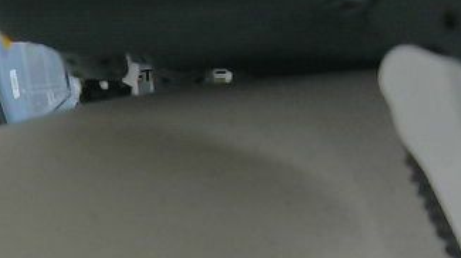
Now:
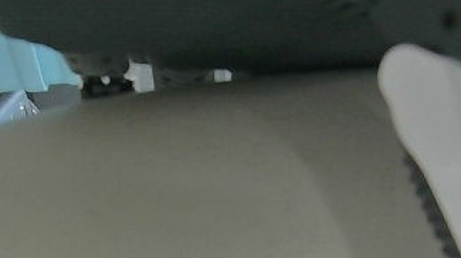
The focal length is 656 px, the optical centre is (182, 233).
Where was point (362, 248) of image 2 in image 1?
moved
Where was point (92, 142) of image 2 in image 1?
moved
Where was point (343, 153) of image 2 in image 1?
moved
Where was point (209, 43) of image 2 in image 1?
on the gripper
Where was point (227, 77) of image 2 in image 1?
moved
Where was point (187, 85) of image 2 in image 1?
moved
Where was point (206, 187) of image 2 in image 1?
moved
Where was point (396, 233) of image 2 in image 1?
moved
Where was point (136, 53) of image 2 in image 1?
on the gripper
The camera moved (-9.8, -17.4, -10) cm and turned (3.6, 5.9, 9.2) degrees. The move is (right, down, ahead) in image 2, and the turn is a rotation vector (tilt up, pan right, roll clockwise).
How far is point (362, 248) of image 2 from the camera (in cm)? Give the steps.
In image 1: it moved, so can't triangulate
Depth by eye ≈ 10.1 cm
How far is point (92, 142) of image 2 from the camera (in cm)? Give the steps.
In image 1: it moved, so can't triangulate
Depth by eye ≈ 11.6 cm
